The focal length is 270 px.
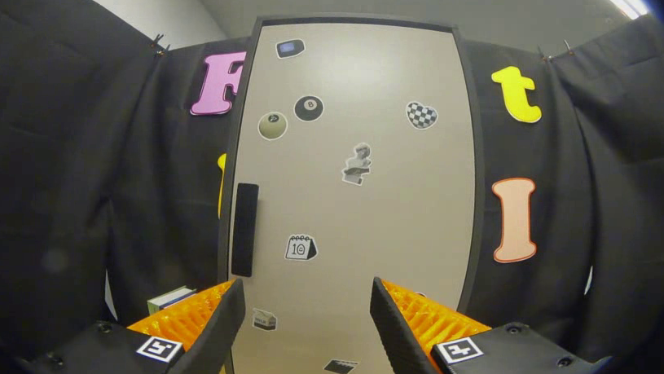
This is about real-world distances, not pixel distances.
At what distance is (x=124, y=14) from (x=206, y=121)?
1607 millimetres

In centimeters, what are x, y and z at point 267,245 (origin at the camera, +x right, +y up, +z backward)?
(-9.0, -9.6, -36.2)

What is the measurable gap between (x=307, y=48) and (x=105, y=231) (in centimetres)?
111.8

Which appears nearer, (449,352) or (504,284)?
(449,352)

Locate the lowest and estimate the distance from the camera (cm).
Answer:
[340, 366], 35.4 cm

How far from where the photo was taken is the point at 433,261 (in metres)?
0.343

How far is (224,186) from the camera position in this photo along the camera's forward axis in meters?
0.375

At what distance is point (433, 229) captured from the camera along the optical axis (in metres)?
0.346

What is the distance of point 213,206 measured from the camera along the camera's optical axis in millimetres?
827

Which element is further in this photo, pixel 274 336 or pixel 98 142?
pixel 98 142

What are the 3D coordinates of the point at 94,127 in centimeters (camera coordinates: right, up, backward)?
(-102.0, 28.6, -77.9)

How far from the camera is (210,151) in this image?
2.828 ft

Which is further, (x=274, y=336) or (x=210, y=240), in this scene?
(x=210, y=240)

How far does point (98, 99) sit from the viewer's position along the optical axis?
784 mm

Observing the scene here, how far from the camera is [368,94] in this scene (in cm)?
37.3

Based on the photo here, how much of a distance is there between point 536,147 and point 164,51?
5.823 ft

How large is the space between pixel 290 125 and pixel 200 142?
65.4 cm

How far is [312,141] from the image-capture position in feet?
1.221
